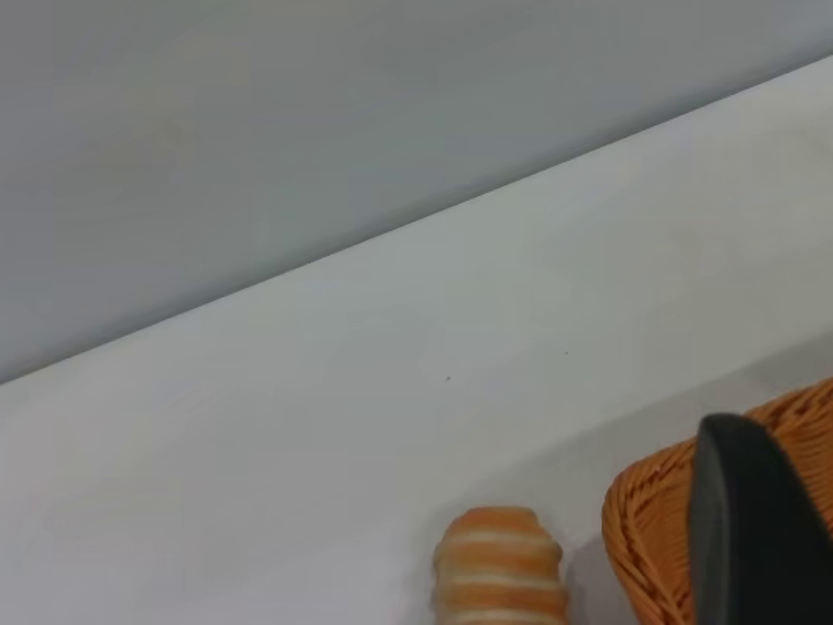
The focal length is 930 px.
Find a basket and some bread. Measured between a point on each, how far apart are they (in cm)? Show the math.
Basket: pixel (651, 501), depth ≈ 40.4 cm
Bread: pixel (501, 581), depth ≈ 43.2 cm
Gap in the image plane ≈ 7.7 cm
Depth gap = 43.2 − 40.4 = 2.8 cm
Total distance = √(gap in the image plane² + depth gap²) = √(7.7² + 2.8²) = 8.2 cm
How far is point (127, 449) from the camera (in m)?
0.529
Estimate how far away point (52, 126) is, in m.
0.486
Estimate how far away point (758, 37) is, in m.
0.683
